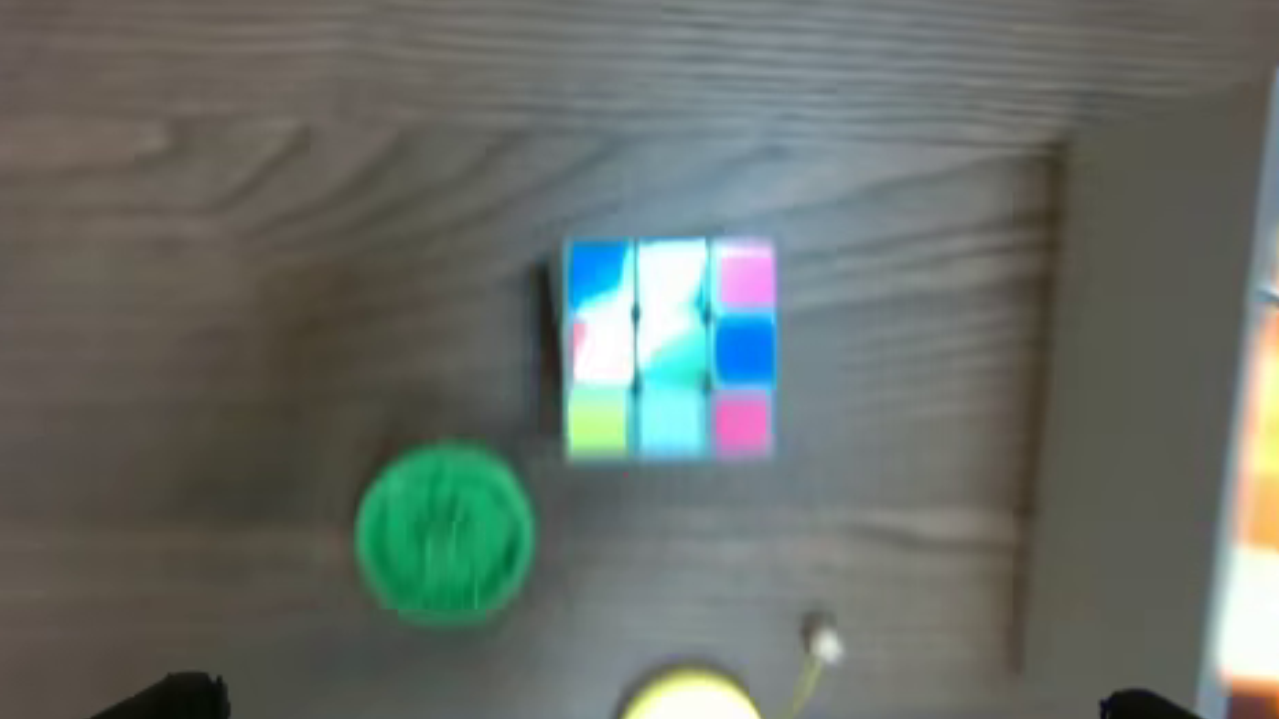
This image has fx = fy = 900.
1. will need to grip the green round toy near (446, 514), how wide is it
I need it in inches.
2.0
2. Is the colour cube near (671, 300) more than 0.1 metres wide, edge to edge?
no
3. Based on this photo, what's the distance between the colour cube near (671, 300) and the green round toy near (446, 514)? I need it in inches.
3.7
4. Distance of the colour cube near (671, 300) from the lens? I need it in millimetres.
229
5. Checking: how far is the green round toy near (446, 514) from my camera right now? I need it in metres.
0.262
